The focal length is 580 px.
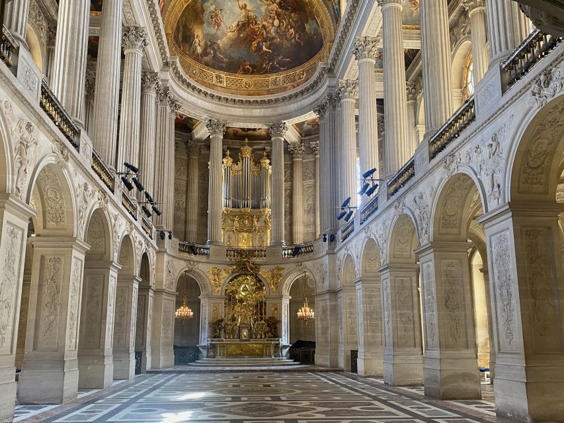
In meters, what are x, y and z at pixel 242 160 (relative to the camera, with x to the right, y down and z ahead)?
(-2.49, -3.17, 36.34)

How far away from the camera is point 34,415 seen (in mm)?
11218

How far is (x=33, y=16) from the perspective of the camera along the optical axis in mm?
22562

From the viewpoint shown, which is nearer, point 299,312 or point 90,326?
point 90,326

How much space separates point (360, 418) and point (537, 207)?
5074mm

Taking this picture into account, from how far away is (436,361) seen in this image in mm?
14257

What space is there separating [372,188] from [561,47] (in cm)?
1277

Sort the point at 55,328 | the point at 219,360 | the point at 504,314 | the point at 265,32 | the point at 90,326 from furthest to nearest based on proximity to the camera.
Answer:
the point at 265,32, the point at 219,360, the point at 90,326, the point at 55,328, the point at 504,314

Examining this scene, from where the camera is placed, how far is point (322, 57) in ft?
107

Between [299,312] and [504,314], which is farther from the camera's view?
[299,312]

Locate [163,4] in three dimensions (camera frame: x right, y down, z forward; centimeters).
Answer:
(-612, -1069, 2996)

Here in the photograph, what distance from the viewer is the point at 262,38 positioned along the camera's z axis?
33.9 metres

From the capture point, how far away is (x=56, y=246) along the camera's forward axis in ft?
46.1

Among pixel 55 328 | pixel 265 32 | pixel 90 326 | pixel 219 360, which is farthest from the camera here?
pixel 265 32

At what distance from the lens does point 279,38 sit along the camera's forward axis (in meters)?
33.9

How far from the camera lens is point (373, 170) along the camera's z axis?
21740 millimetres

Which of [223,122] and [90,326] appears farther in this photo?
[223,122]

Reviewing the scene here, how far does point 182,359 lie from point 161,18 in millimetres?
17427

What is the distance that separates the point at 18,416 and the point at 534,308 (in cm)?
987

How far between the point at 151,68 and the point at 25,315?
41.8 ft

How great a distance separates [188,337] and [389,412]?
993 inches

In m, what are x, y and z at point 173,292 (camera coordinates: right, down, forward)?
(-5.42, 4.05, 28.94)

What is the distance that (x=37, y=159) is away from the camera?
1152 cm
